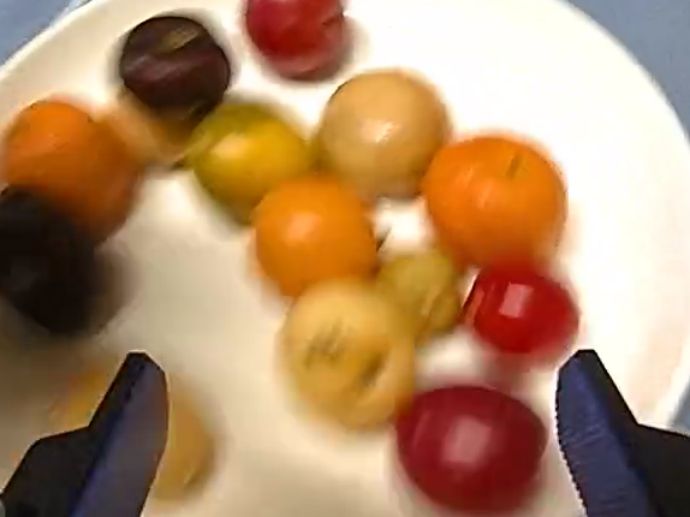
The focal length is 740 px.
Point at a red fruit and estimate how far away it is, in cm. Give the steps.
Position in the image: (292, 12)
Edges: (248, 33), (344, 13)
Size in pixels = sqrt((344 - 248)^2 + (33 - 13)^2) = 98 px
Real size ≈ 3.6 cm
Distance = focal length * real size / size in pixels = 740 * 3.6 / 98 = 27.2 cm
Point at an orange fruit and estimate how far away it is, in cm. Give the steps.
Position in the image: (493, 191)
Edges: (425, 204), (567, 195)
Size in pixels = sqrt((567 - 425)^2 + (204 - 195)^2) = 142 px
Real size ≈ 4.2 cm
Distance = focal length * real size / size in pixels = 740 * 4.2 / 142 = 21.9 cm
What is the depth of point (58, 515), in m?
0.07
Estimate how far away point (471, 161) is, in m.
0.21
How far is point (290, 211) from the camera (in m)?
0.21
